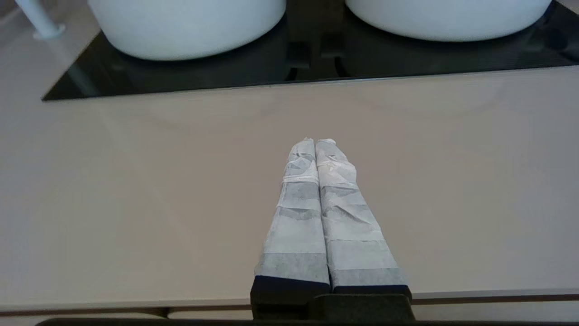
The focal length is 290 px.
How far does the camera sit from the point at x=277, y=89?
approx. 37.4cm

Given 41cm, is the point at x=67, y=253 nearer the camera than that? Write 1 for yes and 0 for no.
1

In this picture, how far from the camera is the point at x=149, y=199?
approx. 27.3cm

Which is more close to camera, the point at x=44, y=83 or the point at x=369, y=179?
the point at x=369, y=179

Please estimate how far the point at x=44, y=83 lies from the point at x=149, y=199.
approx. 30.4cm

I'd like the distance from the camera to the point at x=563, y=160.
approx. 27.4cm

